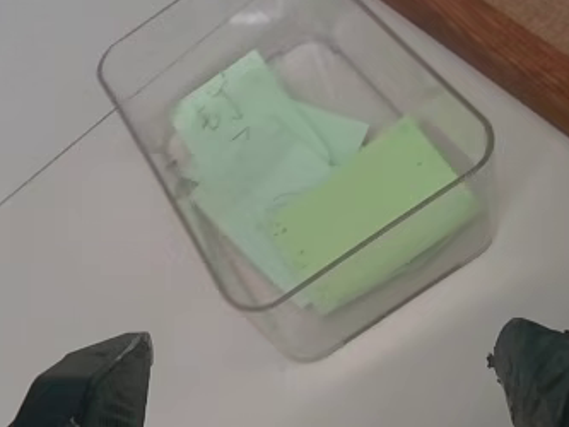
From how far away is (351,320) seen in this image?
250mm

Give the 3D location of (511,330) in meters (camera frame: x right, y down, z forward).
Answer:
(0.035, 0.018, 0.103)

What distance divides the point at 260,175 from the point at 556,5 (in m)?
0.136

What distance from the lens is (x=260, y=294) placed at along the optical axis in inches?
10.60

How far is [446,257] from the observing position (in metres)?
0.248

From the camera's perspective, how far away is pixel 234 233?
27.3 centimetres

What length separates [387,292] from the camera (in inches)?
9.85

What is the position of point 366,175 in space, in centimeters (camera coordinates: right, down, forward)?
(3.2, -1.4, 26.8)

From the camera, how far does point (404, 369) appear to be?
240mm

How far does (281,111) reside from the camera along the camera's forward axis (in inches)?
11.97

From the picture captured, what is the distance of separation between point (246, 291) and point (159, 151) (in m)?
0.087

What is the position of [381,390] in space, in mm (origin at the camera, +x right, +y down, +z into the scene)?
(36, 65, 239)

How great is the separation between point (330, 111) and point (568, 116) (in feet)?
0.339

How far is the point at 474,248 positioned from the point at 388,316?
0.041 metres

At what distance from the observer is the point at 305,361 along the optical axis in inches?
10.05

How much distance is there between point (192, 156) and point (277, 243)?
6.6cm

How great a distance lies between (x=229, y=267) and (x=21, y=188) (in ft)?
0.474

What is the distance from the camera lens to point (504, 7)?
0.287m
